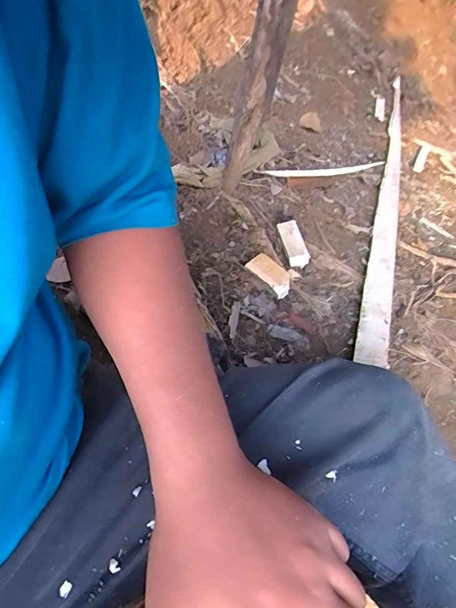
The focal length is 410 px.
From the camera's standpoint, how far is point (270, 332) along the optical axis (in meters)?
0.72

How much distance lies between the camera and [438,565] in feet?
1.27

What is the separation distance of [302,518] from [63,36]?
0.939 feet

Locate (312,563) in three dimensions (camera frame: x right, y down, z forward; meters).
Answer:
(0.047, 0.146, 0.232)

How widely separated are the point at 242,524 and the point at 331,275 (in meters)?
0.66

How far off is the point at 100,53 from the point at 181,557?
269 mm

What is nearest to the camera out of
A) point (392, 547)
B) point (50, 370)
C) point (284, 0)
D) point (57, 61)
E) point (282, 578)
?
point (57, 61)

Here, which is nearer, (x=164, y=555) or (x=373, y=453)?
(x=164, y=555)

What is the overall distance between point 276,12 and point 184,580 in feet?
2.49

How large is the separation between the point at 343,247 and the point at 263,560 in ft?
2.49

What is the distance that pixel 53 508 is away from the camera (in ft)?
0.93

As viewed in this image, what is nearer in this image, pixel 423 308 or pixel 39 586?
pixel 39 586

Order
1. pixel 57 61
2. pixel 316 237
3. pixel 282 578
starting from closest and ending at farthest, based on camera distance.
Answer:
pixel 57 61
pixel 282 578
pixel 316 237

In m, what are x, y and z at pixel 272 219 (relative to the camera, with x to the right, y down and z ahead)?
(0.094, -0.178, 0.871)

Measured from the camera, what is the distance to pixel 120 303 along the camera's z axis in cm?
27.7

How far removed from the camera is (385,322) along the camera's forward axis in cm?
70.7

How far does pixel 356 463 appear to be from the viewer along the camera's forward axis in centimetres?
36.2

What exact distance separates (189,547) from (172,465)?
0.04 metres

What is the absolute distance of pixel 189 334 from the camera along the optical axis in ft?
0.91

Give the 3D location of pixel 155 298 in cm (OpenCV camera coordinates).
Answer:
(-4.9, -0.4, 27.6)

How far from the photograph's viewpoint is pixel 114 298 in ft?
0.92

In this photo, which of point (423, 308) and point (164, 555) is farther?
point (423, 308)

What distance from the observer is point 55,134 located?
0.21 metres
